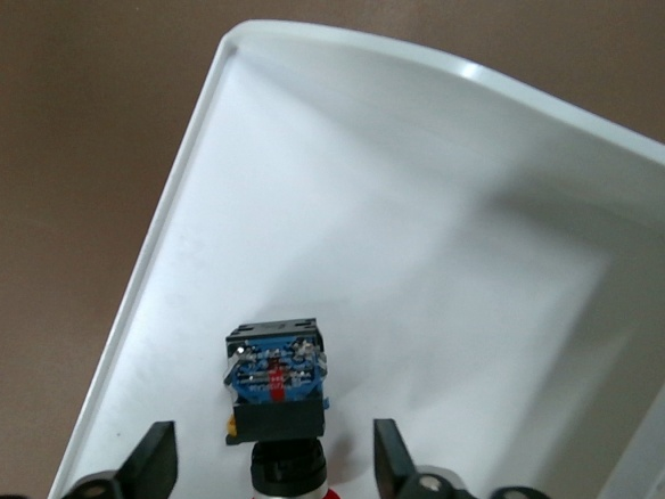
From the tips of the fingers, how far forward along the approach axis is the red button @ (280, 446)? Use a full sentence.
To be level with the red button @ (280, 446), the gripper must still advance 3 cm.
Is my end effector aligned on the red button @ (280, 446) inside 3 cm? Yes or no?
yes
